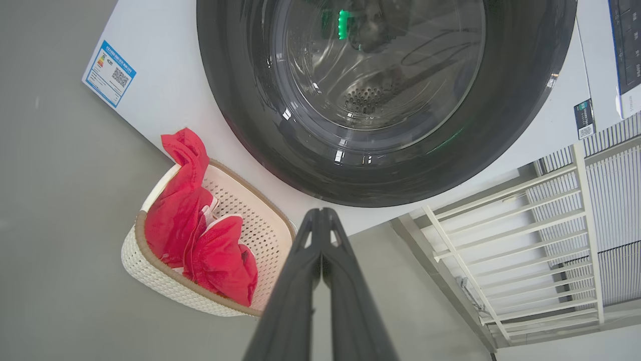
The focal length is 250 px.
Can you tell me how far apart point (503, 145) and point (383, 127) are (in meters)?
0.198

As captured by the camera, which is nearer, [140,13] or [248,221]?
[140,13]

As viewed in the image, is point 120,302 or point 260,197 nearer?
point 120,302

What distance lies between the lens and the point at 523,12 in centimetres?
29.0

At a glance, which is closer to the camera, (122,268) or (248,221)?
(122,268)

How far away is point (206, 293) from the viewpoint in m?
0.394

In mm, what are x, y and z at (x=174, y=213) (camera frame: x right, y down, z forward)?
(-272, 44, 443)

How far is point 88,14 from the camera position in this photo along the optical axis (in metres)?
0.481

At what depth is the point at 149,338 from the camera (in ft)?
1.265

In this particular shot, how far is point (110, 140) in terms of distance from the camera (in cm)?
44.7

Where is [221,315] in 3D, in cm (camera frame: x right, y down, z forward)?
(-19.3, 24.2, 46.1)

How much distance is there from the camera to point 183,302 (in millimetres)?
440

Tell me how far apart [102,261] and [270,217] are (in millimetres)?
307

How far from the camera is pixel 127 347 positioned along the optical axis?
35.7 cm

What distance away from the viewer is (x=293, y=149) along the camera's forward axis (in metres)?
0.489

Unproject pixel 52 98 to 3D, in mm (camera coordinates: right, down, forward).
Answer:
(-462, -158, 388)

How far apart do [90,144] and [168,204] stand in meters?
0.174

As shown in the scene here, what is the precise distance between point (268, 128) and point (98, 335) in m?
0.425

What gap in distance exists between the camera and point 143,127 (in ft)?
1.590

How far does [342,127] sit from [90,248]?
0.476 metres

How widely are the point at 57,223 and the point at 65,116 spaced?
19.3 centimetres
